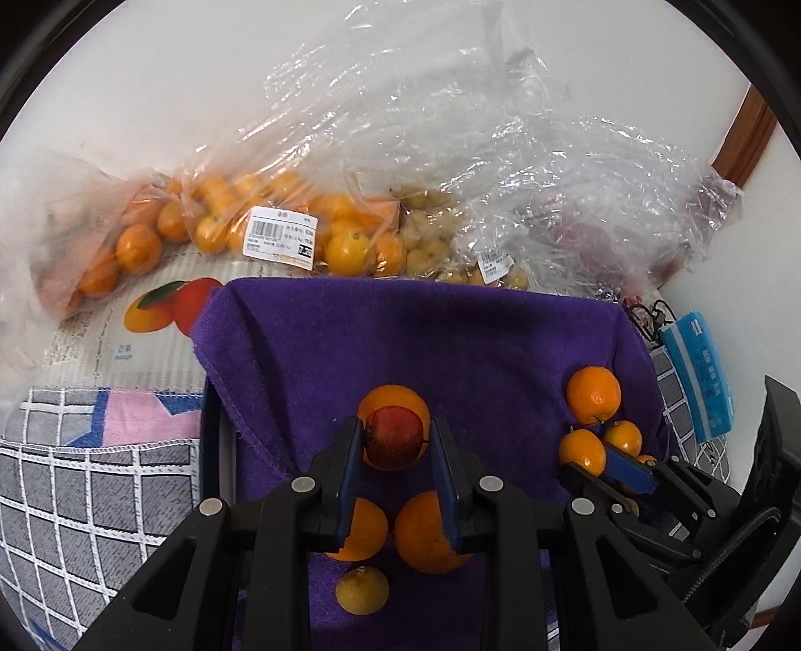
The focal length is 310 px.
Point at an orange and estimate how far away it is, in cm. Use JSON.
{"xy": [396, 398], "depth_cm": 13.3}
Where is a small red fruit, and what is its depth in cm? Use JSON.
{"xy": [394, 437], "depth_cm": 11.4}
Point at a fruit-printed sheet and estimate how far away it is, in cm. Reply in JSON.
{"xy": [135, 326], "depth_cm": 15.4}
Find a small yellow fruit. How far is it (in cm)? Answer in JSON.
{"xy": [362, 590], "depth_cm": 10.2}
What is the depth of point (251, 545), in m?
0.061
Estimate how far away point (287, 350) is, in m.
0.164
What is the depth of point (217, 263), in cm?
19.8
